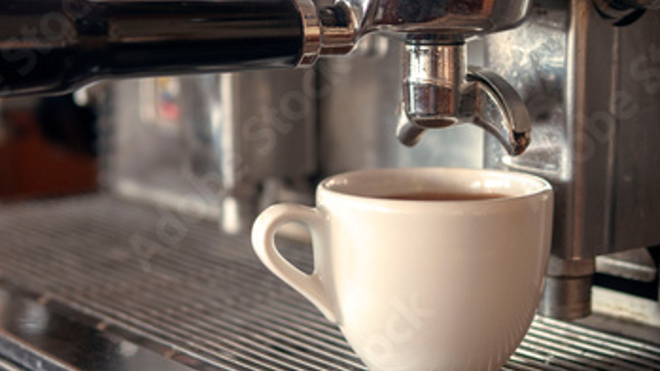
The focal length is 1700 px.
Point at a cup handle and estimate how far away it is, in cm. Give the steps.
Position in the image: (282, 264)
Endpoints: (273, 205), (333, 322)
Size in pixels = sqrt((333 - 273)^2 + (322 - 205)^2) = 131 px
Actual size: about 4.1 cm
Distance from the camera = focal length * actual size / size in pixels = 1700 * 4.1 / 131 = 53.2 cm
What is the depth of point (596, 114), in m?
0.540
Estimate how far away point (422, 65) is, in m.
0.521
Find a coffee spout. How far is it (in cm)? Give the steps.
Position in the image: (458, 97)
Endpoints: (403, 72), (530, 129)
Size in pixels = sqrt((530 - 403)^2 + (129 - 72)^2) = 139 px
Actual size: about 4.3 cm
Distance from the camera = focal length * actual size / size in pixels = 1700 * 4.3 / 139 = 52.6 cm
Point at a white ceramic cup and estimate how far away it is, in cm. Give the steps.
Position in the image: (422, 267)
Endpoints: (256, 248), (539, 282)
Size in pixels = sqrt((539 - 256)^2 + (282 - 248)^2) = 285 px
Actual size: about 8.5 cm
Distance from the camera = focal length * actual size / size in pixels = 1700 * 8.5 / 285 = 50.7 cm
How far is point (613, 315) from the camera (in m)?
0.588
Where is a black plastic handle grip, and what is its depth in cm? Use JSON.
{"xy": [93, 38], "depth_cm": 46.5}
